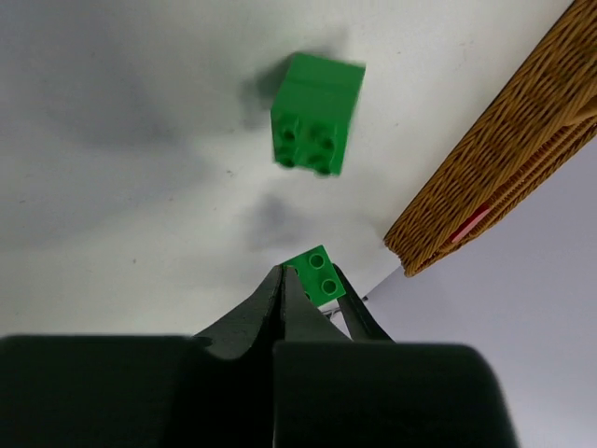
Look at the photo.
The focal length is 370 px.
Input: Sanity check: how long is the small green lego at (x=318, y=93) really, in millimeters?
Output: about 46 mm
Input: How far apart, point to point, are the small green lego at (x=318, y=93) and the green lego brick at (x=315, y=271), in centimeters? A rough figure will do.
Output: about 10 cm
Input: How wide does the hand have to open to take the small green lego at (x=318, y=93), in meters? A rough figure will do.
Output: about 0.03 m
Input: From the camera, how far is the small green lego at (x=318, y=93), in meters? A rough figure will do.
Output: about 0.14 m
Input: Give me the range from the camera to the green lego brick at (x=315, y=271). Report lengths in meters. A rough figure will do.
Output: about 0.20 m
